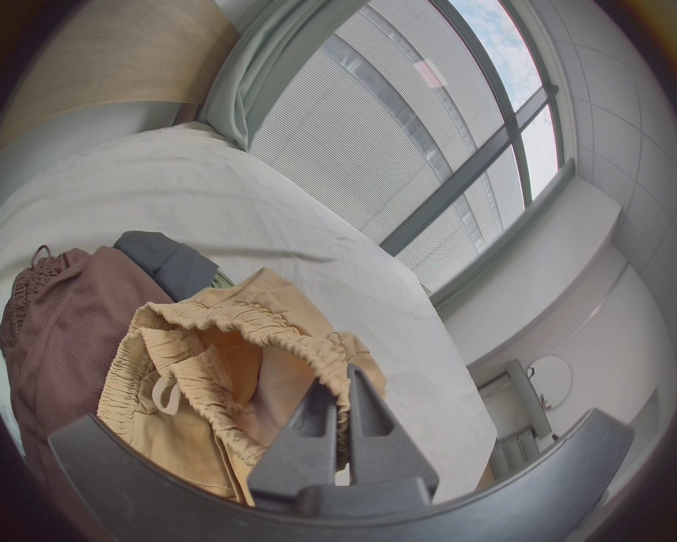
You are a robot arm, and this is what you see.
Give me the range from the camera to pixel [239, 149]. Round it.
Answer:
Around 0.75 m.
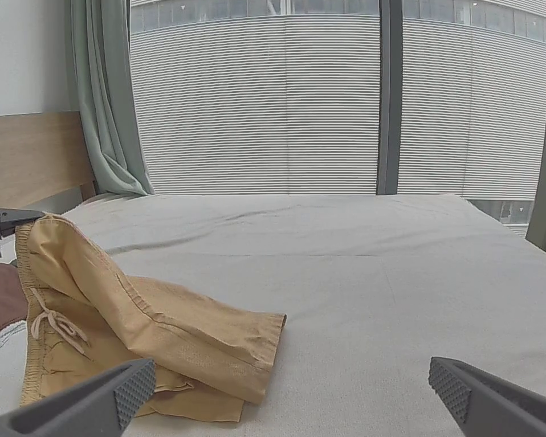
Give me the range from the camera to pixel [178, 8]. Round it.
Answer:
Around 1.32 m.
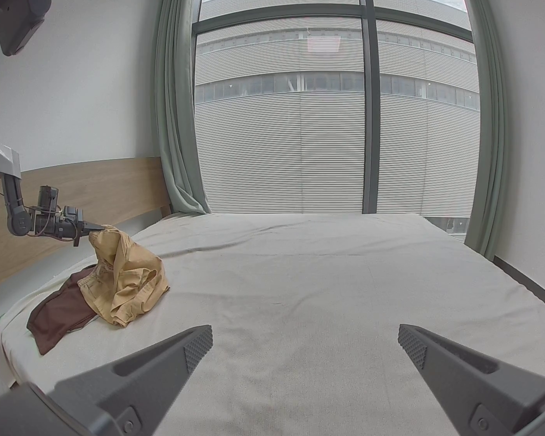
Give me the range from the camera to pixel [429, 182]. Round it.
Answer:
Around 1.23 m.
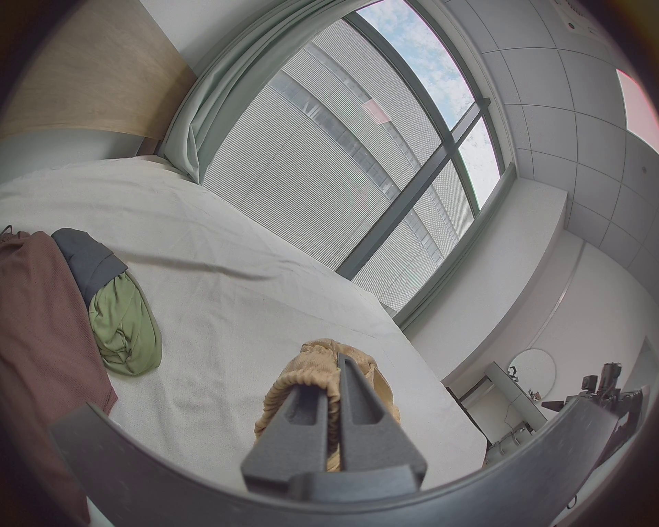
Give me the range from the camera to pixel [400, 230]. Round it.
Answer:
Around 1.50 m.
